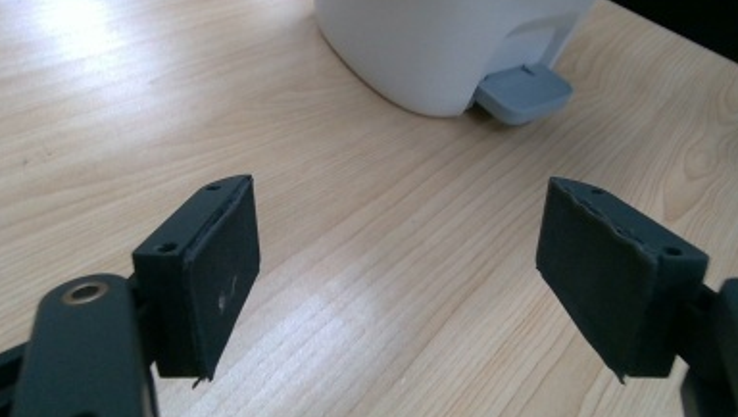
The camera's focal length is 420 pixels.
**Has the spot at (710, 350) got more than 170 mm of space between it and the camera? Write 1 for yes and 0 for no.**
0

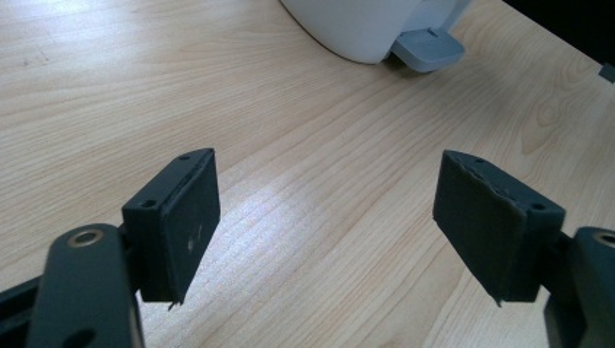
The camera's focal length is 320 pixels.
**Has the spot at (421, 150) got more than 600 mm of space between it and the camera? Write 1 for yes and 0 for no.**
0

